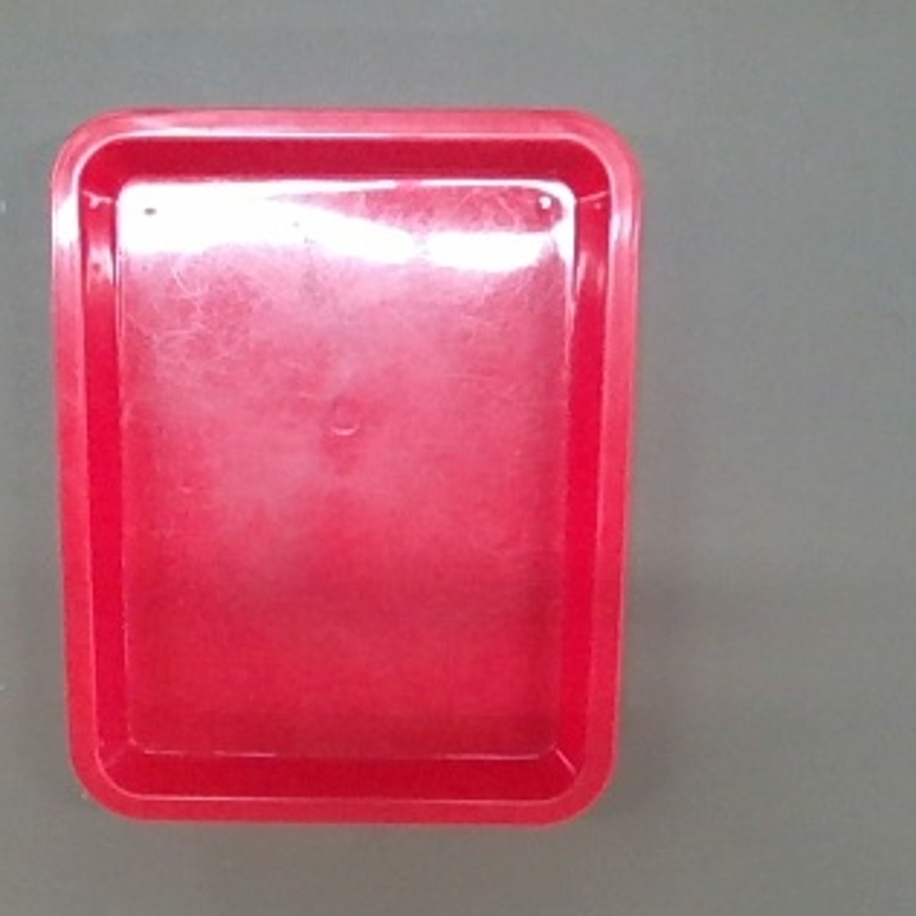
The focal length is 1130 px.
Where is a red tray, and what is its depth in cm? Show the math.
Pixel: (346, 329)
Edges: (344, 114), (344, 818)
Size in pixels = 818 − 114 = 704 px
Actual size ≈ 33.0 cm
Depth = focal length × actual size ÷ size in pixels = 1130 × 33.0 ÷ 704 = 53.0 cm
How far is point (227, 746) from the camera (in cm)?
57.5
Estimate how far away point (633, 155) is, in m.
0.496
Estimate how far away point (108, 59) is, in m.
0.522
